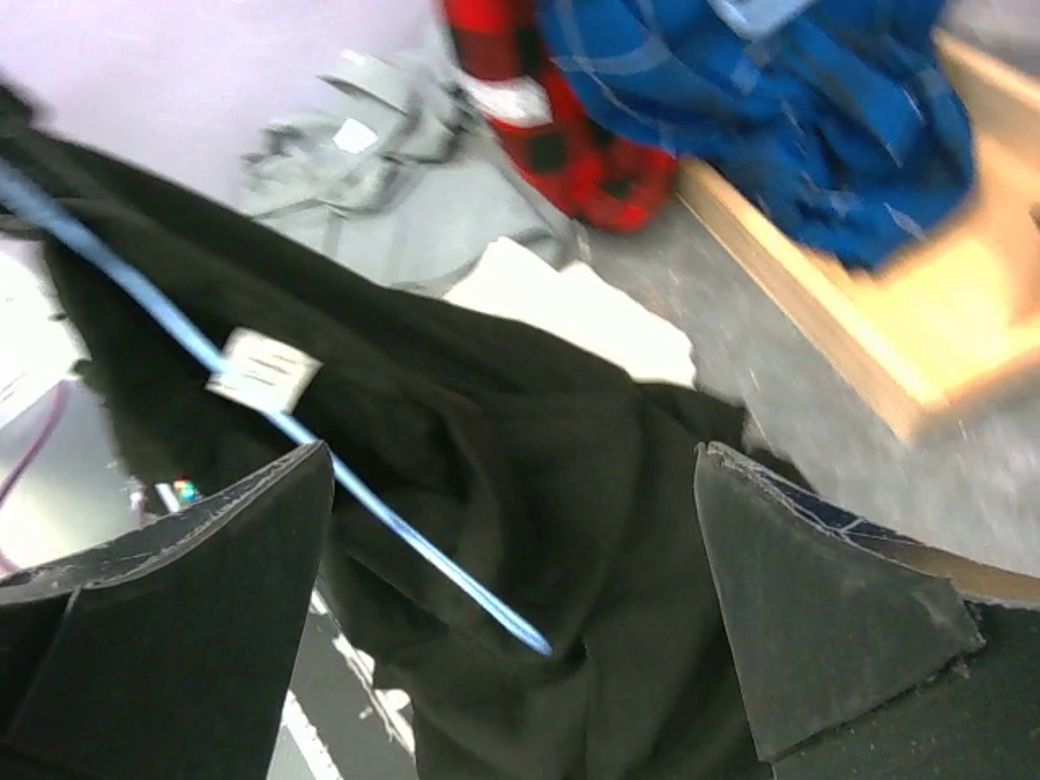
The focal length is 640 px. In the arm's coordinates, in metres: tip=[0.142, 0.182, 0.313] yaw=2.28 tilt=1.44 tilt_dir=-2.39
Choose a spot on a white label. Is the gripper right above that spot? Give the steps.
White label: at (268, 374)
Spot straight below the gripper: (650, 635)
Offset right in the image ≈ -0.128 m
Offset up in the image ≈ 0.083 m
Image right, in the arm's axes = (cos(yaw), sin(yaw)) = (cos(2.28), sin(2.28)) = (-0.651, 0.759)
Image up, in the arm's axes = (-sin(yaw), cos(yaw)) = (-0.759, -0.651)
Move = offset right × image right + offset up × image up = -0.128 × (-0.651, 0.759) + 0.083 × (-0.759, -0.651) = (0.020, -0.151) m
Target = tip + move = (0.142, 0.182) + (0.020, -0.151) = (0.162, 0.031) m
Distance to move = √(0.020² + (-0.151)²) = 0.152 m
Lined up (within 0.02 m)? 0.152 ≥ 0.02, so no
